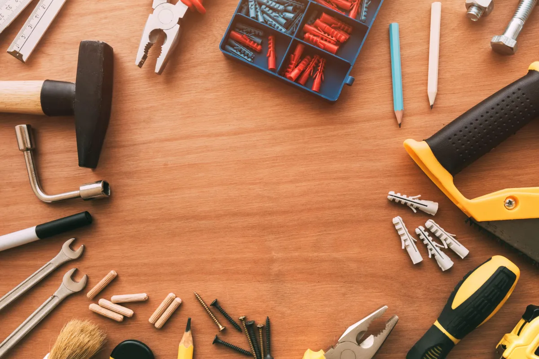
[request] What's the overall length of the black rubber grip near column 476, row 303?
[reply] roughly 70 millimetres
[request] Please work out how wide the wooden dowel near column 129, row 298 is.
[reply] roughly 6 millimetres
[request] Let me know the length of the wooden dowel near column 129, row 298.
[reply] roughly 33 millimetres
